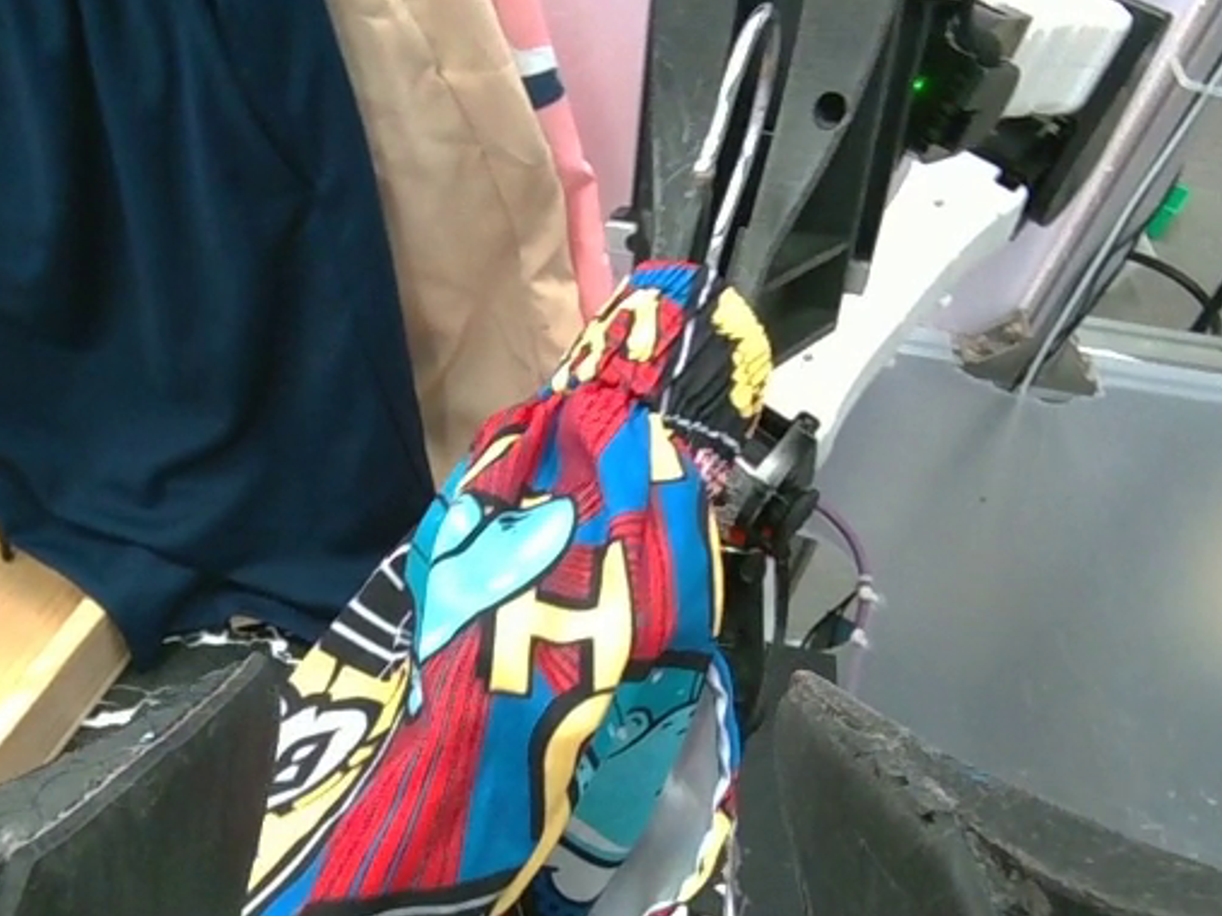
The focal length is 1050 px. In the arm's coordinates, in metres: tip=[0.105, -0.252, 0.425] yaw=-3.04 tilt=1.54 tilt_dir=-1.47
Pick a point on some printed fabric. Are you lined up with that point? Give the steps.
Printed fabric: at (504, 753)
Going straight down, the gripper lands at: (496, 803)
Offset right in the image ≈ 0.001 m
Offset up in the image ≈ 0.008 m
Image right, in the arm's axes = (cos(yaw), sin(yaw)) = (cos(-3.04), sin(-3.04)) = (-0.995, -0.101)
Image up, in the arm's axes = (-sin(yaw), cos(yaw)) = (0.101, -0.995)
Move = offset right * image right + offset up * image up = 0.001 * (-0.995, -0.101) + 0.008 * (0.101, -0.995) = (0.000, -0.008) m
Goal = tip + move = (0.105, -0.252) + (0.000, -0.008) = (0.105, -0.260) m
Length of the move = sqrt(0.000^2 + (-0.008)^2) = 0.008 m
Lined up (within 0.02 m)? 0.008 < 0.02, so yes
